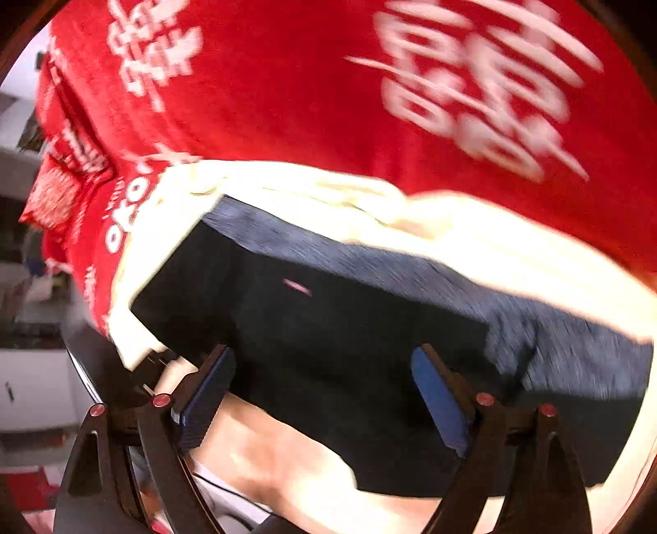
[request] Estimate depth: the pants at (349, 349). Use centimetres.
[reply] 22.4 cm.
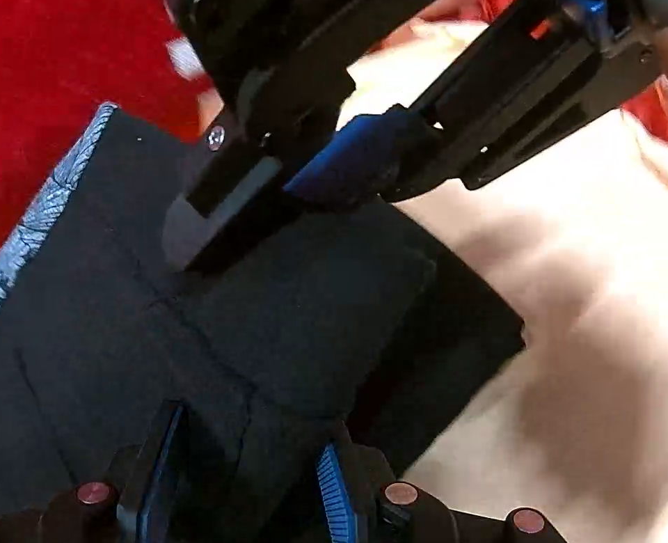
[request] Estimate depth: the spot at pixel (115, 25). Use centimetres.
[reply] 20.0 cm.
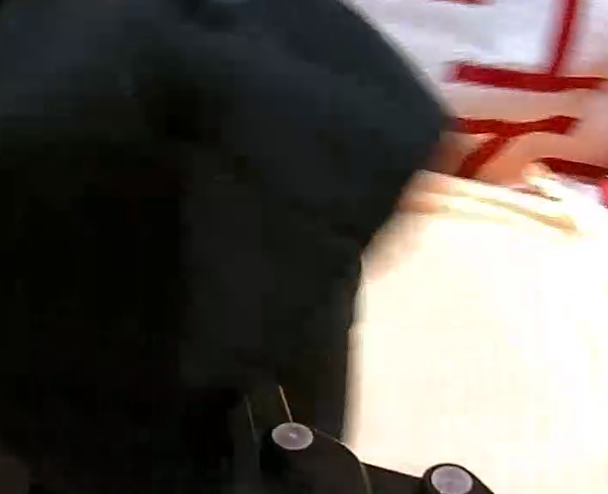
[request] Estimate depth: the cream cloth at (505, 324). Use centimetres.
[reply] 29.9 cm.
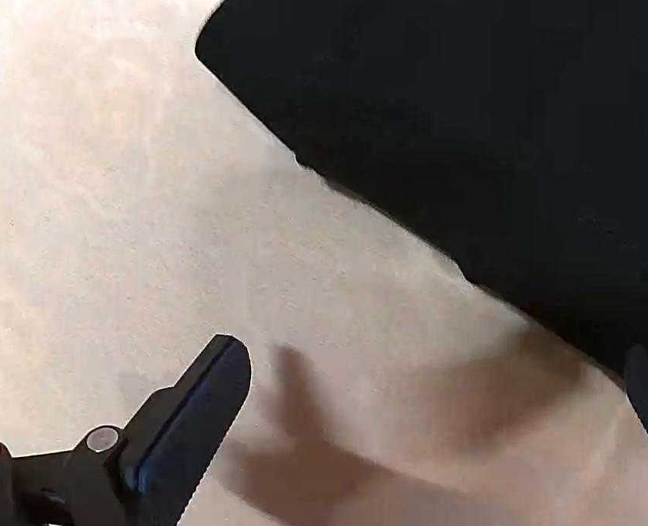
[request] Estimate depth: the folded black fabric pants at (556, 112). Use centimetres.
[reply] 12.9 cm.
